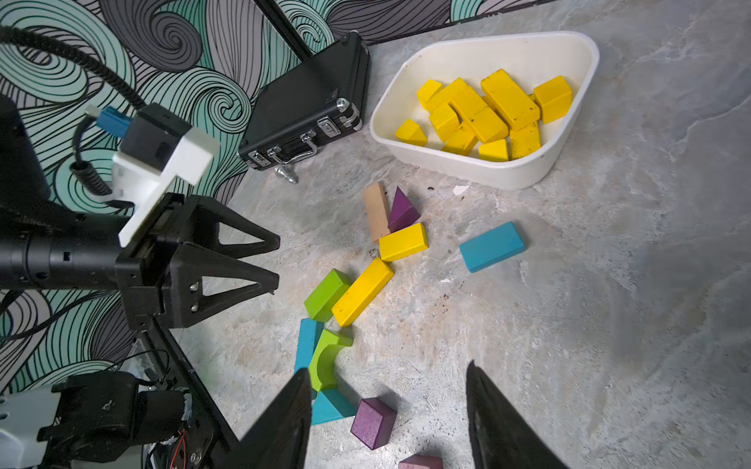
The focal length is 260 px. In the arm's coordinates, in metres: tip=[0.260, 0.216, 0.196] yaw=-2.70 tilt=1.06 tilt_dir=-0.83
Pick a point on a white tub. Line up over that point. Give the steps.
White tub: at (487, 170)
Spot straight below the gripper: (481, 390)
Gap right in the picture ≈ 0.049 m
Gap up in the picture ≈ 0.179 m
Picture right, in the arm's axes = (cos(yaw), sin(yaw)) = (cos(-2.70), sin(-2.70)) = (-0.904, -0.427)
Picture up, in the arm's axes = (-sin(yaw), cos(yaw)) = (0.427, -0.904)
Move = gap right * picture right + gap up * picture up = 0.049 * (-0.904, -0.427) + 0.179 * (0.427, -0.904) = (0.032, -0.183) m
Goal = tip + move = (0.260, 0.216) + (0.032, -0.183) = (0.292, 0.033) m
Length of the move = sqrt(0.032^2 + (-0.183)^2) = 0.186 m
Already lined up (within 0.02 m)? 0.186 >= 0.02, so no
